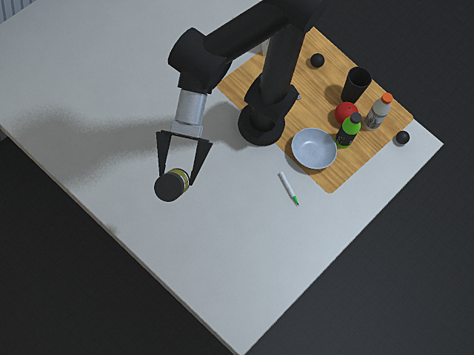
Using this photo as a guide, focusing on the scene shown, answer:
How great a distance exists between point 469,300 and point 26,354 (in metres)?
1.514

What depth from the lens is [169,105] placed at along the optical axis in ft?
7.589

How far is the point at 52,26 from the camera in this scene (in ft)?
7.769

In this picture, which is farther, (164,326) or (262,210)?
(164,326)

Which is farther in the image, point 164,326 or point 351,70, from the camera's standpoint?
point 164,326

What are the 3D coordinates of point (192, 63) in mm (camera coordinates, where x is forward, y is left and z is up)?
(1775, 97, 249)

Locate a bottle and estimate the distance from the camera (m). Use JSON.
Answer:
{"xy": [348, 131], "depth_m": 2.257}

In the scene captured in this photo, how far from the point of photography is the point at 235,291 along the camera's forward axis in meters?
2.100

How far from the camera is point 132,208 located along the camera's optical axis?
215.6cm

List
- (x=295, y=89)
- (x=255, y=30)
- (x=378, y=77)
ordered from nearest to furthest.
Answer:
(x=255, y=30), (x=295, y=89), (x=378, y=77)

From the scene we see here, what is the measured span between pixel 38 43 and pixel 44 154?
362mm

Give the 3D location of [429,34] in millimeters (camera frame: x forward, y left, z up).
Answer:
(3372, -794, 592)

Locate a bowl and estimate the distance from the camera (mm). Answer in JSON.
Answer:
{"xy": [314, 148], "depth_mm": 2322}

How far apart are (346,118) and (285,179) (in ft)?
0.786

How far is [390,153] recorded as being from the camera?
236.0 cm

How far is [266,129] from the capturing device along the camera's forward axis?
7.439ft

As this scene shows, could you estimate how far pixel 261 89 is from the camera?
2.113 meters

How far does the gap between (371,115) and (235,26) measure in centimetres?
70.8

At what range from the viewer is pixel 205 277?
6.902 ft
